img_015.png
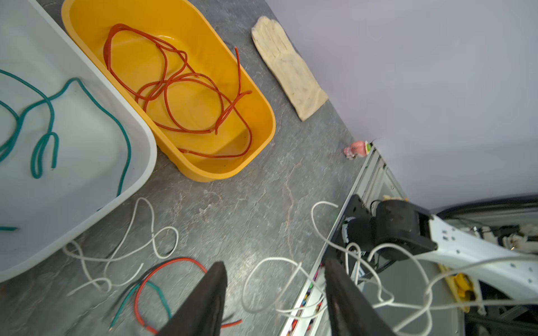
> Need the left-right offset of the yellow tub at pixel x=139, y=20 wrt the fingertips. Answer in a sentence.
Centering the tool tip on the yellow tub at pixel x=139, y=20 calls for a sideways translation of 7.1 in left.
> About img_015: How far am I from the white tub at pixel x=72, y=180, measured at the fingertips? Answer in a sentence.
The white tub at pixel x=72, y=180 is located 9.3 in from the end effector's fingertips.
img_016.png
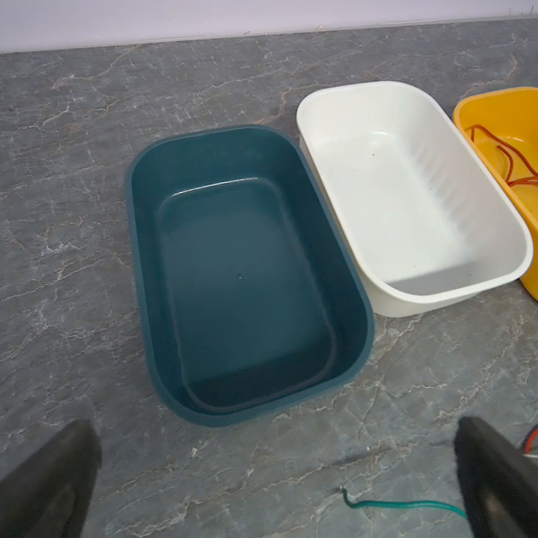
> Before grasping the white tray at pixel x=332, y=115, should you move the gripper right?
yep
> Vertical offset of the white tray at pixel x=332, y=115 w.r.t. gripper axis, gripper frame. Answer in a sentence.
Relative to where the jaws point in the wrist view, the white tray at pixel x=332, y=115 is 0.7 in up.
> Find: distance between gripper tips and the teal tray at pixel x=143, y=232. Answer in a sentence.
Measured from the fingertips, the teal tray at pixel x=143, y=232 is 9.9 in away.
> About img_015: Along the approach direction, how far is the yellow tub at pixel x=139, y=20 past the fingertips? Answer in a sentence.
Counting only the direction the gripper points, the yellow tub at pixel x=139, y=20 is ahead of the jaw tips by 10.1 in.
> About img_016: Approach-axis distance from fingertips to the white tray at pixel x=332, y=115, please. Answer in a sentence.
The along-axis distance from the fingertips to the white tray at pixel x=332, y=115 works out to 14.7 in.
